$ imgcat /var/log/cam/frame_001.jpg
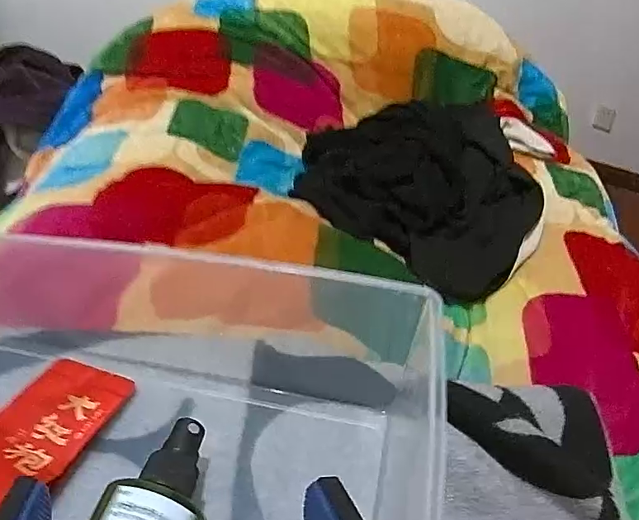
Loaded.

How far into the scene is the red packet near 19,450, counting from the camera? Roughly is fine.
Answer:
Approx. 18 centimeters
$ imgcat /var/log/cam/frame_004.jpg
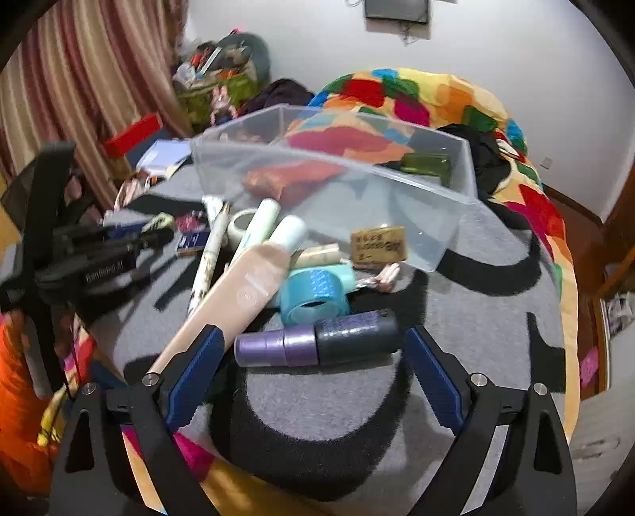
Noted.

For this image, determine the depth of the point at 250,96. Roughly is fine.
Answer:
Approx. 144 centimeters
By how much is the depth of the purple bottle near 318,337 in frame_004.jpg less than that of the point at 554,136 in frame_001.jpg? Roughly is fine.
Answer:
63 centimeters
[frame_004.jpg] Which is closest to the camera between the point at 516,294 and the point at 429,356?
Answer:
The point at 429,356
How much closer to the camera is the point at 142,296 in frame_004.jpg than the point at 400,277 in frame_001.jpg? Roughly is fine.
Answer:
35 centimeters
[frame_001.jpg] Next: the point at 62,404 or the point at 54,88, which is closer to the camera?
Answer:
The point at 62,404
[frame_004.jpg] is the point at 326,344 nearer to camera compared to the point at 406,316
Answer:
Yes
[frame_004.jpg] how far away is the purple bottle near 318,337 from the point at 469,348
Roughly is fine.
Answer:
Approx. 11 centimeters
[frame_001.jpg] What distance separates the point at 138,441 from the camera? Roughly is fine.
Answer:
Approx. 21 centimeters
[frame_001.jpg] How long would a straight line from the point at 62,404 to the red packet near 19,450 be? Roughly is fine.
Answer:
Approx. 4 centimeters
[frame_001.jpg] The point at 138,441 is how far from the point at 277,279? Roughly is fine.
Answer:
Approx. 10 centimeters
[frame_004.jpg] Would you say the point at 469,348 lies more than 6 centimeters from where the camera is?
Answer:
Yes
